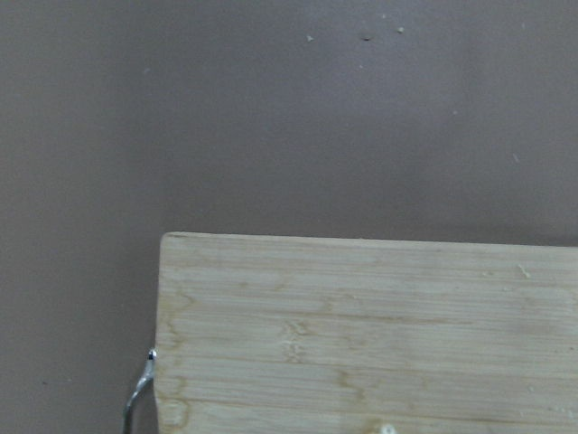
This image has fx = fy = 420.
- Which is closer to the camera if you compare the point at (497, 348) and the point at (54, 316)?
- the point at (497, 348)
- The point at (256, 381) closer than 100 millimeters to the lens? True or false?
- false
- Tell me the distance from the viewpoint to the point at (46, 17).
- 248 millimeters
